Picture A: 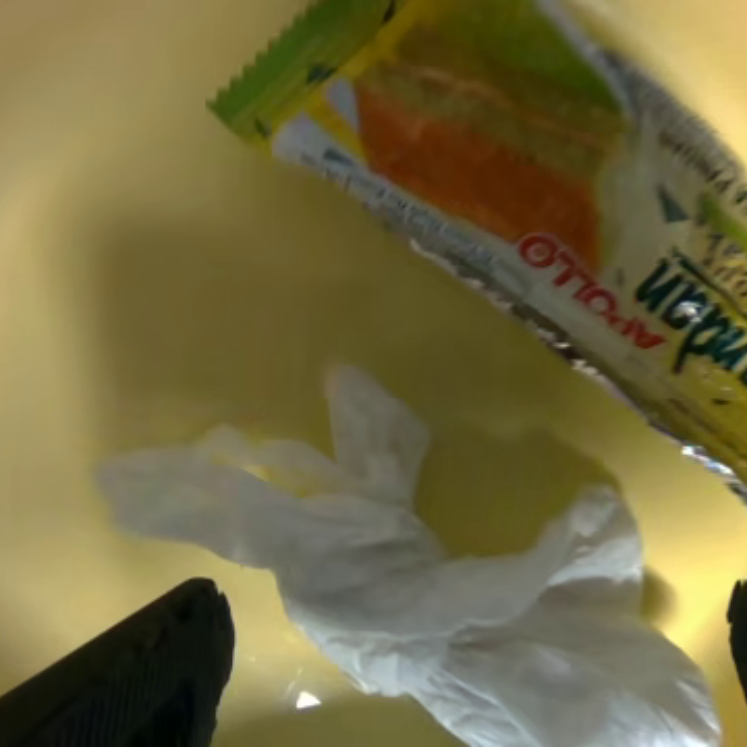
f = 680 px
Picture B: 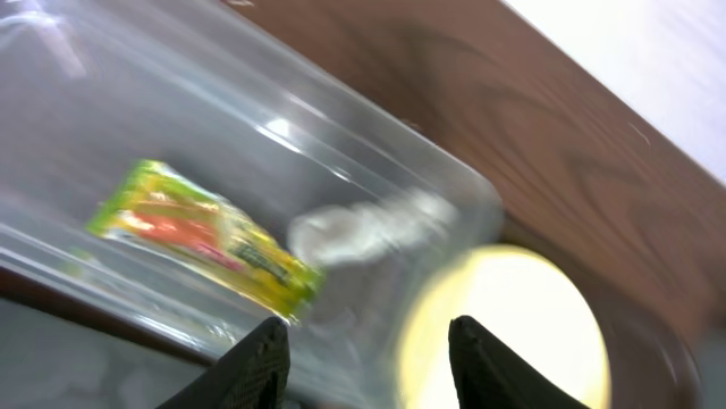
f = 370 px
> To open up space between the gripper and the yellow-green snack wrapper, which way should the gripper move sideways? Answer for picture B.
right
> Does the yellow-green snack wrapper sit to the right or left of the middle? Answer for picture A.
right
